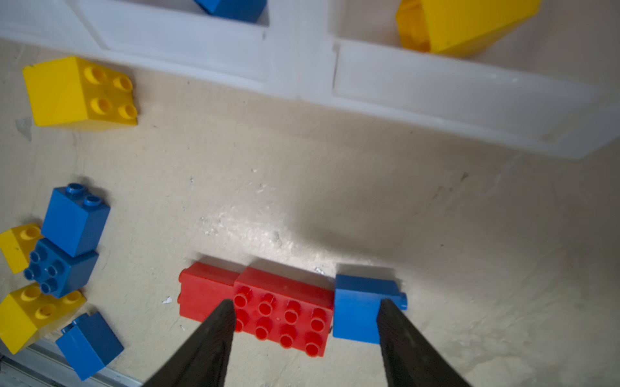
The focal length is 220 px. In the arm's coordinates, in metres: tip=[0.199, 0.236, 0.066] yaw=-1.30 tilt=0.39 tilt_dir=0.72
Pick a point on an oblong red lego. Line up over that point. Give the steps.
Oblong red lego: pixel (285, 311)
Going straight down, the gripper lands at: (318, 260)
Offset right in the picture ≈ -0.018 m
Offset up in the picture ≈ -0.022 m
Picture right, in the arm's axes = (cos(yaw), sin(yaw)) = (cos(-1.30), sin(-1.30)) = (0.267, -0.964)
Picture up, in the arm's axes = (-sin(yaw), cos(yaw)) = (0.964, 0.267)
Move = offset right × picture right + offset up × picture up = -0.018 × (0.267, -0.964) + (-0.022) × (0.964, 0.267) = (-0.026, 0.011) m
Goal = tip + move = (0.199, 0.236) + (-0.026, 0.011) = (0.173, 0.247) m
Distance to move = √((-0.026)² + 0.011²) = 0.028 m
Lined up already (within 0.02 m)? 0.028 ≥ 0.02, so no
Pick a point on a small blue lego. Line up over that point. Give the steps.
Small blue lego: pixel (357, 311)
Going straight down, the gripper lands at: (318, 260)
Offset right in the picture ≈ 0.026 m
Offset up in the picture ≈ -0.023 m
Picture right, in the arm's axes = (cos(yaw), sin(yaw)) = (cos(-1.30), sin(-1.30)) = (0.267, -0.964)
Picture up, in the arm's axes = (-sin(yaw), cos(yaw)) = (0.964, 0.267)
Move = offset right × picture right + offset up × picture up = 0.026 × (0.267, -0.964) + (-0.023) × (0.964, 0.267) = (-0.015, -0.031) m
Goal = tip + move = (0.199, 0.236) + (-0.015, -0.031) = (0.184, 0.205) m
Distance to move = √((-0.015)² + (-0.031)²) = 0.034 m
Lined up already (within 0.02 m)? 0.034 ≥ 0.02, so no
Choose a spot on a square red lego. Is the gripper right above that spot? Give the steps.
Square red lego: pixel (204, 291)
Going straight down, the gripper lands at: (318, 260)
Offset right in the picture ≈ -0.075 m
Offset up in the picture ≈ -0.019 m
Picture right, in the arm's axes = (cos(yaw), sin(yaw)) = (cos(-1.30), sin(-1.30)) = (0.267, -0.964)
Picture up, in the arm's axes = (-sin(yaw), cos(yaw)) = (0.964, 0.267)
Move = offset right × picture right + offset up × picture up = -0.075 × (0.267, -0.964) + (-0.019) × (0.964, 0.267) = (-0.038, 0.067) m
Goal = tip + move = (0.199, 0.236) + (-0.038, 0.067) = (0.161, 0.303) m
Distance to move = √((-0.038)² + 0.067²) = 0.077 m
Lined up (within 0.02 m)? 0.077 ≥ 0.02, so no
